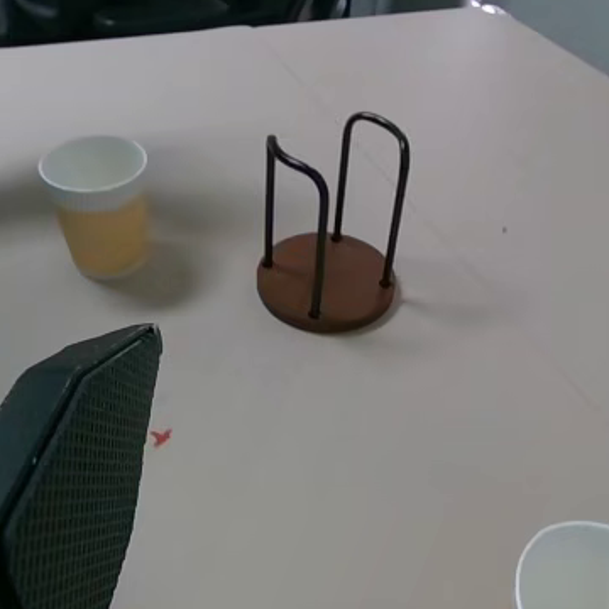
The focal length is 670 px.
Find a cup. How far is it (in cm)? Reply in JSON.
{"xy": [92, 175], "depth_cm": 47.9}
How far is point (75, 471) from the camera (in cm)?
7.1
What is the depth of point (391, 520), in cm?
35.0
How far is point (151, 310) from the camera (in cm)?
45.6
